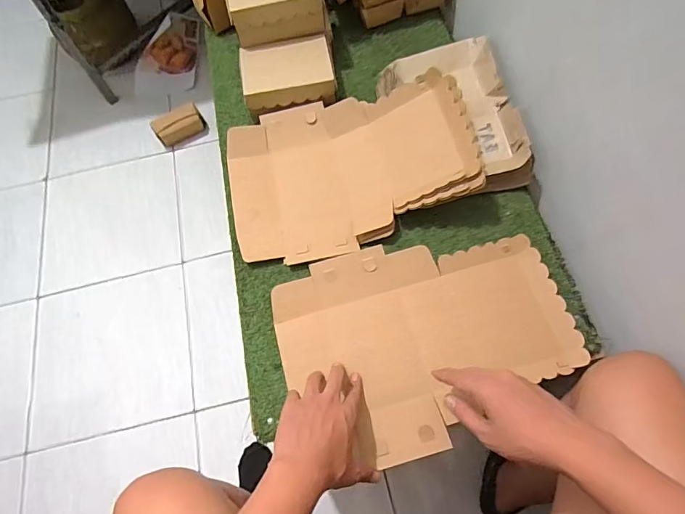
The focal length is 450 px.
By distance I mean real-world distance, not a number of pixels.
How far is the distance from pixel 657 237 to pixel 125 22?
5.574 ft

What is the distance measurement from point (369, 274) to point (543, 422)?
339mm

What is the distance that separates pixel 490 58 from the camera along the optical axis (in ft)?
2.649

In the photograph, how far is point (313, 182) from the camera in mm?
800

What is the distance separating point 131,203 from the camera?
4.499ft

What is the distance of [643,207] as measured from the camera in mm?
569

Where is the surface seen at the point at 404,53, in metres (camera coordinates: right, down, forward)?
(0.134, -0.439, 0.969)

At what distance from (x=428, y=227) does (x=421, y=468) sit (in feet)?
1.780

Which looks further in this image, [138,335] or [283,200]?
[138,335]

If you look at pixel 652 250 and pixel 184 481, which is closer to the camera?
pixel 184 481

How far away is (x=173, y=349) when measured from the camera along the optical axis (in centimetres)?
115.3

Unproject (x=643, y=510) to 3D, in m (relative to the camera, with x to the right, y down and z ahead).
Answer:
(0.244, 0.205, 0.364)

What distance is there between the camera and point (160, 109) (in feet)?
5.189

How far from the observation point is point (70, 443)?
105.3 cm

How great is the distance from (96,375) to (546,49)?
119.8 centimetres

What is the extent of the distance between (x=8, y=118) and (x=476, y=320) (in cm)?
169.3

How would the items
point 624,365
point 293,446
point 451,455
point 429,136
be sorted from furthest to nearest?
point 451,455 > point 429,136 > point 624,365 > point 293,446

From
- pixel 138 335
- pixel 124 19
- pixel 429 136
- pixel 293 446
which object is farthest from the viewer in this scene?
pixel 124 19

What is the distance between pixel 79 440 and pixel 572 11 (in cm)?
128.7

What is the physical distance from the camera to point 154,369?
1137 mm

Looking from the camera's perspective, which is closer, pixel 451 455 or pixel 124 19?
pixel 451 455

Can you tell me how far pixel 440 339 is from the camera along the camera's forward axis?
2.196 feet

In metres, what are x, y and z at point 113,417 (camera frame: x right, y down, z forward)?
(-0.556, 0.390, 1.090)
